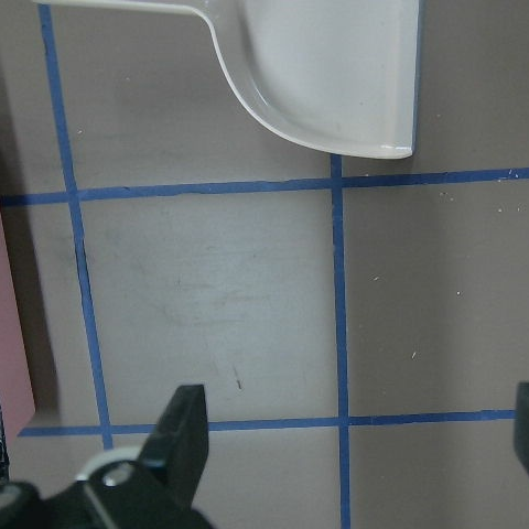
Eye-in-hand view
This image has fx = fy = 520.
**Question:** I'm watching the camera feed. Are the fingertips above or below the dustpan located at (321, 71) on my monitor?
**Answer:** The fingertips appear below the dustpan located at (321, 71) in the frame.

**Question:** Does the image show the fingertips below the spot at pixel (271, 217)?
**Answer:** Yes.

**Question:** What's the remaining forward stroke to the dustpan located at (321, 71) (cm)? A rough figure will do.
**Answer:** The remaining forward travel before the fingers are even with the dustpan located at (321, 71) is 32 cm.

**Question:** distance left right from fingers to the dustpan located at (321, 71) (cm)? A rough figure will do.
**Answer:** In the left-right direction, the dustpan located at (321, 71) is displaced from the claw by 2 cm to the left.

